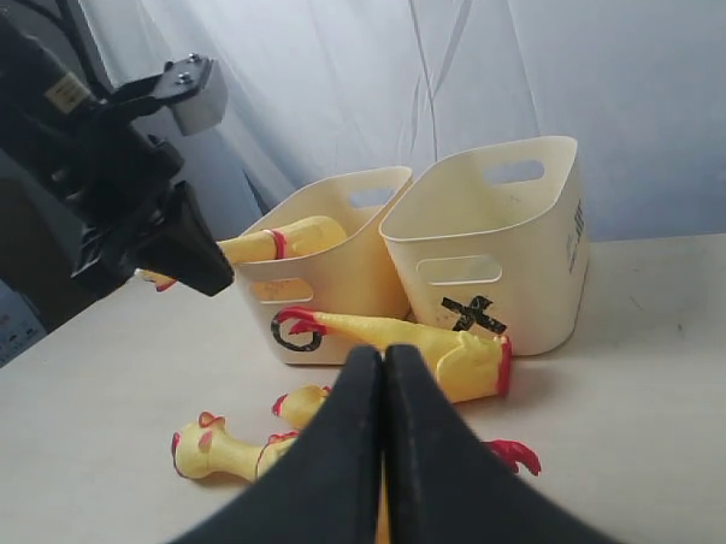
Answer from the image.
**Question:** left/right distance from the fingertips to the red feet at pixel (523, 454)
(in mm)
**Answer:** 95 millimetres to the right.

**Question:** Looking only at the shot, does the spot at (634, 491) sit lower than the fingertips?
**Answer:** Yes.

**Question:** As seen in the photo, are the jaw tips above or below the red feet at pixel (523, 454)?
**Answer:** Above.

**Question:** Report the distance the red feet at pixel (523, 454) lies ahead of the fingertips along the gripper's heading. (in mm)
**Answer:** 222 millimetres.

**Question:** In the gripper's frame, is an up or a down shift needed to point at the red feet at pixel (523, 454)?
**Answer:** Down.

